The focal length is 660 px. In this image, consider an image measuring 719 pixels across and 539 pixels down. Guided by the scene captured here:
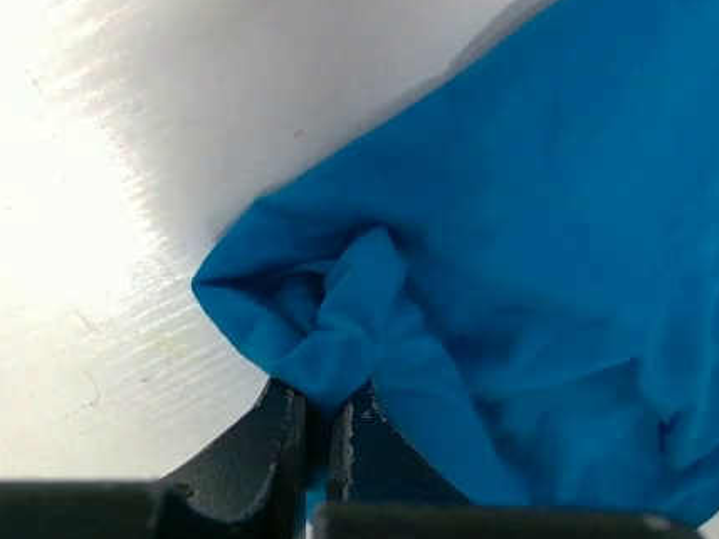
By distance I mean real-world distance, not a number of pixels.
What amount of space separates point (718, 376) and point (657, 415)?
2.2 cm

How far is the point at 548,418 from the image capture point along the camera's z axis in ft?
0.65

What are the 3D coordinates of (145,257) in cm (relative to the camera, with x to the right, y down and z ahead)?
(-4.9, -0.3, 15.2)

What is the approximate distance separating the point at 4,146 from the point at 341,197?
0.229ft

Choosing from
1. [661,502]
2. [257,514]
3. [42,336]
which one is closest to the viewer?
[257,514]

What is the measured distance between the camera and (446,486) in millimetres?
79

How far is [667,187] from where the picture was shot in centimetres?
15.8

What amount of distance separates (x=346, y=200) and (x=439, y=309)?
0.04 m

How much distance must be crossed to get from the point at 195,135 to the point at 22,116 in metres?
0.03

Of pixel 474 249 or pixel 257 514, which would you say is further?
pixel 474 249

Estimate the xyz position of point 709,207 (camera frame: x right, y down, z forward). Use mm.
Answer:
(87, -15, 163)

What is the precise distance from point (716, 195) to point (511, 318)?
2.29 inches

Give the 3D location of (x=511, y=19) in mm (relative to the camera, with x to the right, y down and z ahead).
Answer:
(32, -52, 138)

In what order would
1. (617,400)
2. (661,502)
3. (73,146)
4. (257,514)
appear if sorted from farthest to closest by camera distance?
(661,502) → (617,400) → (73,146) → (257,514)

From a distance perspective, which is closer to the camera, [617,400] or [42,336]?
[42,336]

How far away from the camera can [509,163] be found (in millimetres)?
150

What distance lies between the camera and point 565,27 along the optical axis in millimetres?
137

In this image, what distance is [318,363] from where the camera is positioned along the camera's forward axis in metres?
0.13

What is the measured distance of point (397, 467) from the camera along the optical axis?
0.277ft

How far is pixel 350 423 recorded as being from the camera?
3.95 inches

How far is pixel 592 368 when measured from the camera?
181 millimetres
